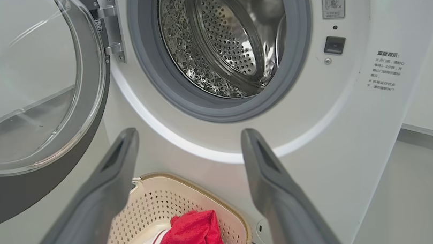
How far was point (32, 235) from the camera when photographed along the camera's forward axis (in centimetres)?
56.3

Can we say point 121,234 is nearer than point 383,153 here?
No

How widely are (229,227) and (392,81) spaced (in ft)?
1.151

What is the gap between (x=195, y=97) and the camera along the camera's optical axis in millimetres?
490

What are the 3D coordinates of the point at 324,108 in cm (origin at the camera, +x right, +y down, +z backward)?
(13.7, -1.8, -36.5)

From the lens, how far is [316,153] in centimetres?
38.6

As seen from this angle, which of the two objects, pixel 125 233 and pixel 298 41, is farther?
pixel 125 233

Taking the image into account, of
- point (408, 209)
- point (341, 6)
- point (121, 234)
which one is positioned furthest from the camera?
point (408, 209)

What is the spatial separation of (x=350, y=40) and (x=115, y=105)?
17.59 inches

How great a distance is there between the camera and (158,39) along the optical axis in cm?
49.9

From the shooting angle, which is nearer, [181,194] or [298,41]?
[298,41]

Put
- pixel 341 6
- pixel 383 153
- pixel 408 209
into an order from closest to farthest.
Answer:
pixel 341 6 < pixel 383 153 < pixel 408 209

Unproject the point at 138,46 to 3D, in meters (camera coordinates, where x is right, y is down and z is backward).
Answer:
(-0.143, -0.138, -0.465)

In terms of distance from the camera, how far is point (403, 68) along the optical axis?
29.2 cm

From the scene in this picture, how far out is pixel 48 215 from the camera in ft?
2.019

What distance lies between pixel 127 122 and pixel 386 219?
24.64 inches

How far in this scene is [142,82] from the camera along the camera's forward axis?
506mm

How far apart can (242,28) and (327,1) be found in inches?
17.07

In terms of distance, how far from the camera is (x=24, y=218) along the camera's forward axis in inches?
23.64

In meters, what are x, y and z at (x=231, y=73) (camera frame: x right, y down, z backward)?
(0.039, -0.139, -0.772)

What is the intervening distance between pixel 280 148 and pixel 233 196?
0.149m

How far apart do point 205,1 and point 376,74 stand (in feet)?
1.736

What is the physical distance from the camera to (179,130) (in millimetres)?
519
